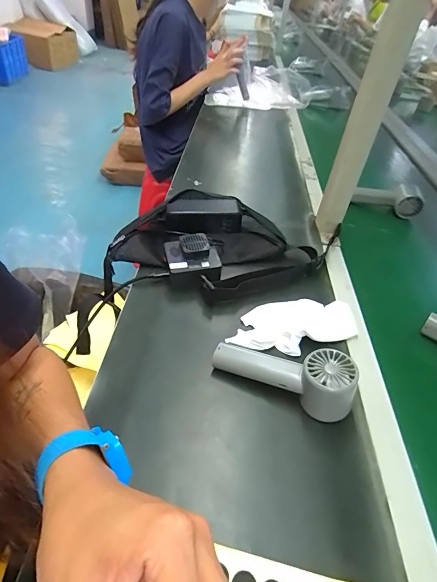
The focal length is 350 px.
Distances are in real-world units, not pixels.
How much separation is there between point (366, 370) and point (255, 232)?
288 millimetres

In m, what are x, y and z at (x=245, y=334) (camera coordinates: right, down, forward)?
(0.036, 0.057, 0.464)

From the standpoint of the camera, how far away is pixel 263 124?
116.9cm

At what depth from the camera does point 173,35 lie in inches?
44.12

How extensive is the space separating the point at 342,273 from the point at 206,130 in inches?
31.36

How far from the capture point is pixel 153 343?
0.460m

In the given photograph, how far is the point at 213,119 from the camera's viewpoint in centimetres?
121.2

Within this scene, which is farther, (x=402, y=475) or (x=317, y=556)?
(x=402, y=475)

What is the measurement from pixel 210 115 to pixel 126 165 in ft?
3.984

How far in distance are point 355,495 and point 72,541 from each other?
260 millimetres

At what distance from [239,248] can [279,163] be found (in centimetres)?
49.2

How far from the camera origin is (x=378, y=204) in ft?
2.513

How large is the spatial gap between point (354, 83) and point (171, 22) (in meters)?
1.267

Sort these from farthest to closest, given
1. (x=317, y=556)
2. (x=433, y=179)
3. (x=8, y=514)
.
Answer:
(x=433, y=179)
(x=317, y=556)
(x=8, y=514)

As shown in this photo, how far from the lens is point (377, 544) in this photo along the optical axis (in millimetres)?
295

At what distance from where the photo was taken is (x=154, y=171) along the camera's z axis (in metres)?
1.337

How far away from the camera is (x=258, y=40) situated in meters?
2.010

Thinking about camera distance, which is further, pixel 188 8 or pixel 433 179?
pixel 188 8

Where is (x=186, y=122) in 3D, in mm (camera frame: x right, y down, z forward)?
(-113, -593, 1248)

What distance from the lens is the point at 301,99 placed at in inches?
51.62

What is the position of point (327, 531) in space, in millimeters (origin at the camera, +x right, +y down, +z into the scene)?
(92, 203, 299)

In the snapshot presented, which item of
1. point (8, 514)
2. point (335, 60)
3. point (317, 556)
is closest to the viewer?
point (8, 514)

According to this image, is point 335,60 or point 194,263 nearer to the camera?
point 194,263
